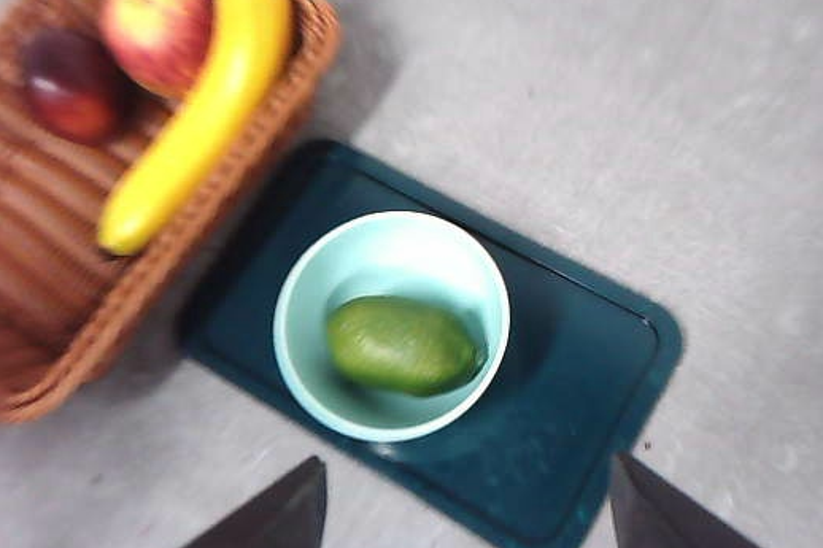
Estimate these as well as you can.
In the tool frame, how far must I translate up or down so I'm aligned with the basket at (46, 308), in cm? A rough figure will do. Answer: 9 down
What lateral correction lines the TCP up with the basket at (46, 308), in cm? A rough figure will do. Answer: 25 to the left
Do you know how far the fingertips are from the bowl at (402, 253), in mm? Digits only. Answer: 287
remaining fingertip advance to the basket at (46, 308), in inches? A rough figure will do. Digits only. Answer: 12
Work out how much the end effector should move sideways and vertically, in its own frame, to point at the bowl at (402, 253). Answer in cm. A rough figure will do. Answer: 4 to the left; 5 down
